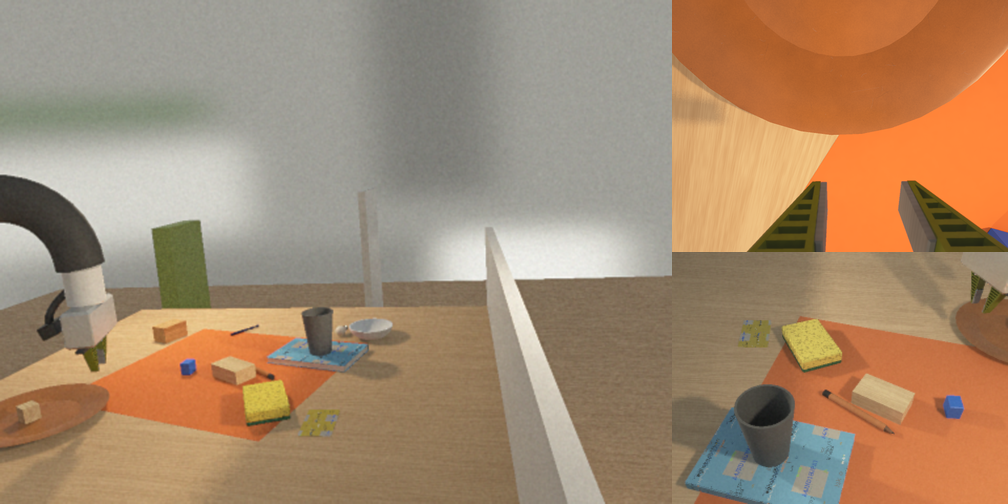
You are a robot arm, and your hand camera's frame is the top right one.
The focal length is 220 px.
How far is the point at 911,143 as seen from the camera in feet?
0.569

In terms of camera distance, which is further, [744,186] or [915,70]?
[744,186]

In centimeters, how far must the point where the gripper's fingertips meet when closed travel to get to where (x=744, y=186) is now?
13.2

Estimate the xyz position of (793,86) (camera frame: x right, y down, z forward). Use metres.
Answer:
(-0.030, -0.026, 0.143)

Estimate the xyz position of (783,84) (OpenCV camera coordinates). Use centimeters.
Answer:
(-3.7, -2.7, 14.2)

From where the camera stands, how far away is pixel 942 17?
0.136 m

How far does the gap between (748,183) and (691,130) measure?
0.059 metres

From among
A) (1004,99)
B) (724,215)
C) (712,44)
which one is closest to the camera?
(712,44)

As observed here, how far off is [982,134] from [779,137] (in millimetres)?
158

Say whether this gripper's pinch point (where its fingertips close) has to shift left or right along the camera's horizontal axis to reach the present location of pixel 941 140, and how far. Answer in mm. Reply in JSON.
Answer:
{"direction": "right", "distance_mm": 71}

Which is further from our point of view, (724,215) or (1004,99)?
(724,215)

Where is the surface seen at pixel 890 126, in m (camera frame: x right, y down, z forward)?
(0.034, 0.000, 0.151)

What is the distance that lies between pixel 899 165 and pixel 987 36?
0.106m

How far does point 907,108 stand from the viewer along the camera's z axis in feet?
0.486

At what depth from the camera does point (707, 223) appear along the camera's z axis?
0.637ft

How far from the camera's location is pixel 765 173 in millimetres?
178

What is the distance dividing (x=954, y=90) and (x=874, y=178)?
0.091 m

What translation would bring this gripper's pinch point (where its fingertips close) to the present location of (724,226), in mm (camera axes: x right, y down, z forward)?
(-112, 62, 110)

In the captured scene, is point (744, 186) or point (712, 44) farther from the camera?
point (744, 186)

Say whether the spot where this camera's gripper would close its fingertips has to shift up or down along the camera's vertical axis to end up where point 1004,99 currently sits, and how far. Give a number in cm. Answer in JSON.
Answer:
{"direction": "up", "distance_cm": 4.7}

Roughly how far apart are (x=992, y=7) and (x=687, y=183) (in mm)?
248

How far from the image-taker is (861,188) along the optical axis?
0.614 ft

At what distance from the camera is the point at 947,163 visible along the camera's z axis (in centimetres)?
18.1

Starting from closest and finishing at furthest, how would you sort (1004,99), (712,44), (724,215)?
(712,44) < (1004,99) < (724,215)

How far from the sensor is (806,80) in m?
0.143

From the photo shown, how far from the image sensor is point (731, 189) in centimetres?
18.3

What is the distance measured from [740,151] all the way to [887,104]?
117 millimetres
